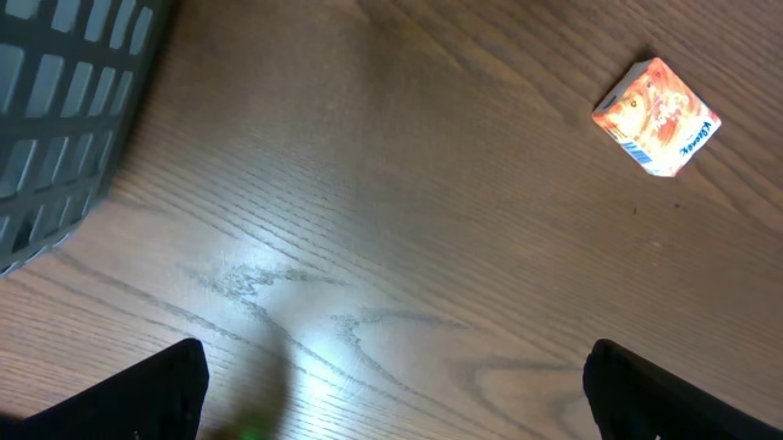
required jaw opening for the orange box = 0.075 m
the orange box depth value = 0.279 m
